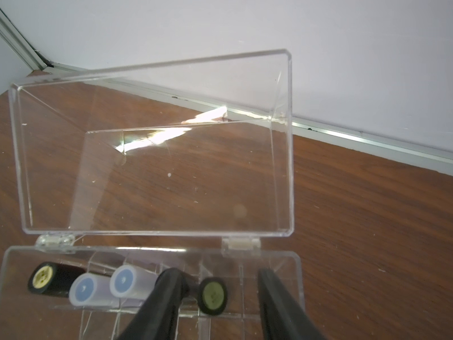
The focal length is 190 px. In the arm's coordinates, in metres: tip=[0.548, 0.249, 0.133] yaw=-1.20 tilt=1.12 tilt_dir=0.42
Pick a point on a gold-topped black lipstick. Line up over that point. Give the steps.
Gold-topped black lipstick: at (43, 278)
Spot straight below the gripper: (222, 301)
Offset right in the image ≈ -0.118 m
Offset up in the image ≈ 0.006 m
Image right, in the arm's axes = (cos(yaw), sin(yaw)) = (cos(-1.20), sin(-1.20)) = (0.362, -0.932)
Image up, in the arm's axes = (-sin(yaw), cos(yaw)) = (0.932, 0.362)
Move = offset right × image right + offset up × image up = -0.118 × (0.362, -0.932) + 0.006 × (0.932, 0.362) = (-0.037, 0.112) m
Target = tip + move = (0.548, 0.249) + (-0.037, 0.112) = (0.511, 0.361) m
Length of the move = √((-0.037)² + 0.112²) = 0.118 m
Lined up before moving (within 0.02 m)? 0.118 ≥ 0.02, so no
